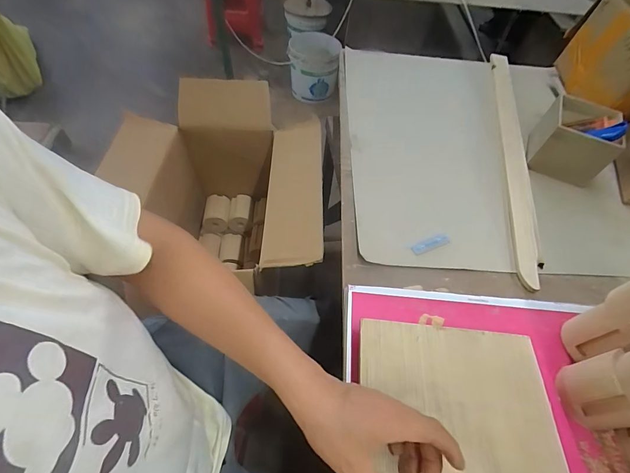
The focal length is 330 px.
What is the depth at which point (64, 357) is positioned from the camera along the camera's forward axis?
22.1 centimetres

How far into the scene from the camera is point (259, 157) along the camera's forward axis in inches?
38.54

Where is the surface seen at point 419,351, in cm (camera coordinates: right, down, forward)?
(13.8, 15.1, 43.2)

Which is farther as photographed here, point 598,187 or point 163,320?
point 598,187

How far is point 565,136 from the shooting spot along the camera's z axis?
0.610m

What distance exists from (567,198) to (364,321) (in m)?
0.556

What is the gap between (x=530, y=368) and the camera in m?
0.429

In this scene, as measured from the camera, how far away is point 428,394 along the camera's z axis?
1.330 ft

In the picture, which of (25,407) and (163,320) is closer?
(25,407)

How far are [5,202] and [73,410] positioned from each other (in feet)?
0.463

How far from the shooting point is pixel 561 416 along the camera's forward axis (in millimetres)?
426

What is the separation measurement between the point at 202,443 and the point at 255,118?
0.744 meters

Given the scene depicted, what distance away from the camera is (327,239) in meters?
1.291

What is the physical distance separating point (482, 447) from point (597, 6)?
0.965m

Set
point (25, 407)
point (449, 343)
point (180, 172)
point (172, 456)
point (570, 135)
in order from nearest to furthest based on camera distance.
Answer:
point (25, 407) → point (172, 456) → point (449, 343) → point (570, 135) → point (180, 172)

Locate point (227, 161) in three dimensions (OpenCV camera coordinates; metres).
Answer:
(-0.258, -0.225, 0.981)

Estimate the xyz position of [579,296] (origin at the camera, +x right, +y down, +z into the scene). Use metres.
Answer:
(0.448, 0.101, 0.542)

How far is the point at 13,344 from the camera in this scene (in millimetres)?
192

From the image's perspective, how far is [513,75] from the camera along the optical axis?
901 mm

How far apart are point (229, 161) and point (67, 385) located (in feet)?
2.725

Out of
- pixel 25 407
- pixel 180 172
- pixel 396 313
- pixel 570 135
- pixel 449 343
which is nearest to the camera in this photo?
pixel 25 407

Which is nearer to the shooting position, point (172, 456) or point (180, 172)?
point (172, 456)

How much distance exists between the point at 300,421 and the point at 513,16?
211.8 cm
